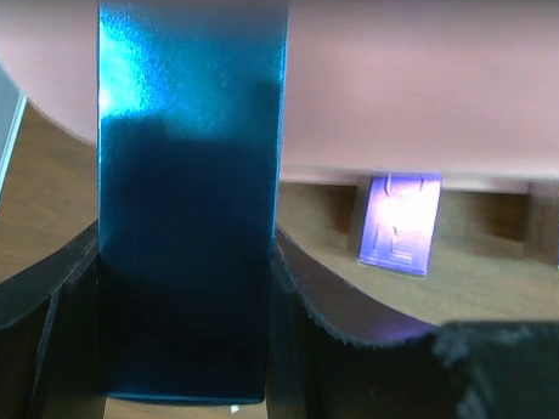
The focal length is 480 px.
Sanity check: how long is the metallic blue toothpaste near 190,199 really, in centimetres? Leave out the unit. 8.6
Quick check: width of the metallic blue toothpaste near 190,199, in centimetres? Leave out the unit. 3.9
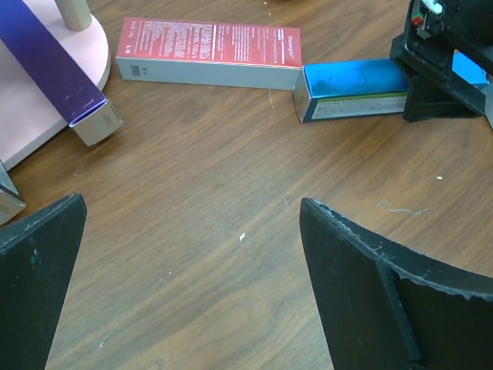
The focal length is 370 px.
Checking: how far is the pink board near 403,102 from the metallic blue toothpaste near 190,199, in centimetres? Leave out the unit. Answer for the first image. 9.7
